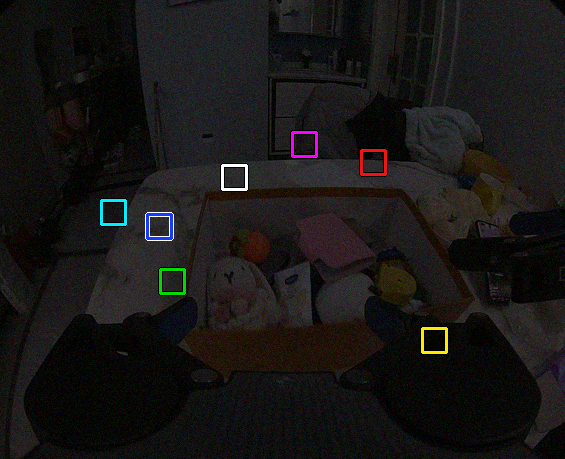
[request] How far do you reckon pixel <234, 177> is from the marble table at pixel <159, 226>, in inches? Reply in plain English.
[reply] Going straight from pixel <234, 177> to the marble table at pixel <159, 226> covers 7.9 inches.
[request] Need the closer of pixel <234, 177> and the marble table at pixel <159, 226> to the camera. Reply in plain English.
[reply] For pixel <234, 177> versus the marble table at pixel <159, 226>, closer to the camera is the marble table at pixel <159, 226>.
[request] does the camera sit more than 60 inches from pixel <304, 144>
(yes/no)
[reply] no
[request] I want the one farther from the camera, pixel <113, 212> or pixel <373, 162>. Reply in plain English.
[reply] In terms of distance to the camera, between pixel <113, 212> and pixel <373, 162> the larger belongs to pixel <113, 212>.
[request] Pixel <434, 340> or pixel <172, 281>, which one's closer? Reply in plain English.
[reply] When pixel <172, 281> and pixel <434, 340> are compared by distance to the camera, the closer is pixel <434, 340>.
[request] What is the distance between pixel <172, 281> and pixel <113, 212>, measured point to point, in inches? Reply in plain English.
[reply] Pixel <113, 212> lies at a distance from pixel <172, 281> of about 52.6 inches.
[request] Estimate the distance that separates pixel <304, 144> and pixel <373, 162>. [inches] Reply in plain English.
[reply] From pixel <304, 144> to pixel <373, 162> it is 13.2 inches.
